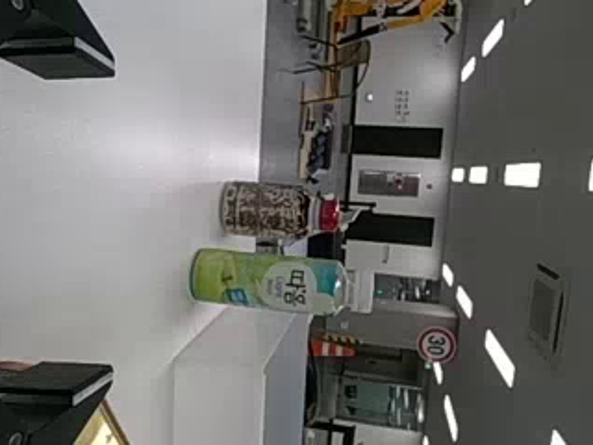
Depth to the surface at (23, 82), please. Measure in cm. No need to be exact. Reply in plain English. -> About 20 centimeters from the camera.
Looking at this photo, what's the depth of the surface at (186, 342) in cm? No need to be exact. Reply in plain English. -> It's 40 centimeters away.
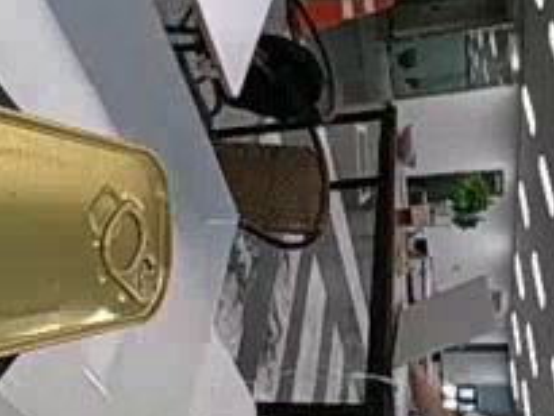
Depth to the surface at (512, 266), please. Measure in cm. No need to be exact. Reply in plain English. -> About 811 centimeters from the camera.
Looking at this photo, what's the depth of the surface at (17, 14) in cm? No need to be exact. Reply in plain English. -> It's 43 centimeters away.
